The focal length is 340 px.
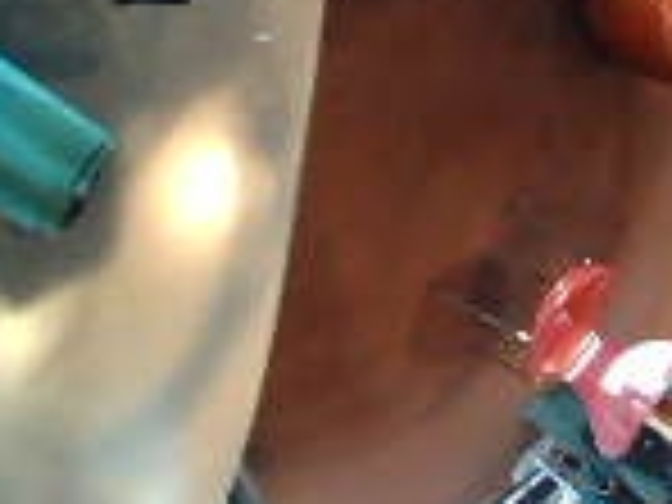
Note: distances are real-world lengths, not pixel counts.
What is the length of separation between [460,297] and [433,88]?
786mm

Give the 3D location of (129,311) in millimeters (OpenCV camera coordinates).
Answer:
(-79, 19, 122)

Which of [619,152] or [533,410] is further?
[533,410]

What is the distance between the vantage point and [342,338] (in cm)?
114.3

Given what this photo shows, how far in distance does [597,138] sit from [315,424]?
1811 mm

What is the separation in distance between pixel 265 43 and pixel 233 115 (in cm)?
2.7

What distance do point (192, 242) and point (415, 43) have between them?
1013mm

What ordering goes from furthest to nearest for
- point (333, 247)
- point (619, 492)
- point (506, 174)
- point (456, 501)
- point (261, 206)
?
point (456, 501) → point (619, 492) → point (506, 174) → point (333, 247) → point (261, 206)

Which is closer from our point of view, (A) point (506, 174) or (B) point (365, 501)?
(A) point (506, 174)

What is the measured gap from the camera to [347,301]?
43.45 inches

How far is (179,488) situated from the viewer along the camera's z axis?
0.15 metres

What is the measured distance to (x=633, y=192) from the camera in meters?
1.59

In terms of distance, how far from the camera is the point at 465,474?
6.214ft

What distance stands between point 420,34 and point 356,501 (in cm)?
202.8

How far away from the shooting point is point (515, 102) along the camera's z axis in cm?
108.1

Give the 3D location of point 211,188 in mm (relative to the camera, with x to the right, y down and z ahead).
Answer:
(-44, -23, 121)

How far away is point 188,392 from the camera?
0.462 ft

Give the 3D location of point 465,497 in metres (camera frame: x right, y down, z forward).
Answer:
(0.908, 1.883, 2.061)

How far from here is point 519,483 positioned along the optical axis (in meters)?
2.53

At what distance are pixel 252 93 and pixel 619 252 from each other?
2479 millimetres

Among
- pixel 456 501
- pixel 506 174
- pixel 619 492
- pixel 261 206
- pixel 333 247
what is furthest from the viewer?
pixel 456 501

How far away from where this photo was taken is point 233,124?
0.385 ft

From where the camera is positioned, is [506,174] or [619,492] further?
[619,492]
